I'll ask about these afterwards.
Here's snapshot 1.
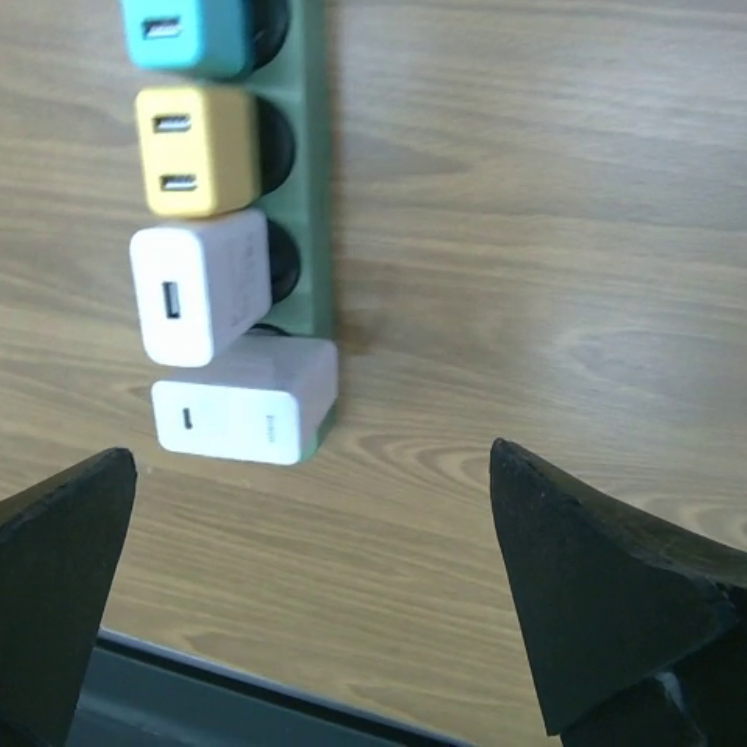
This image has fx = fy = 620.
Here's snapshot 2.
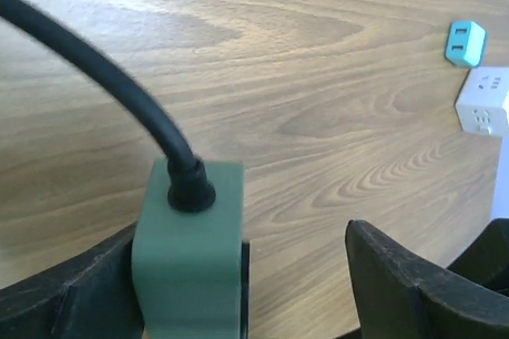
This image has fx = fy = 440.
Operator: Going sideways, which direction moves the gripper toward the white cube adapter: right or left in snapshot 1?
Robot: left
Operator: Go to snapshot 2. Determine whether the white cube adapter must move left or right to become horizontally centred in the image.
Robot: left
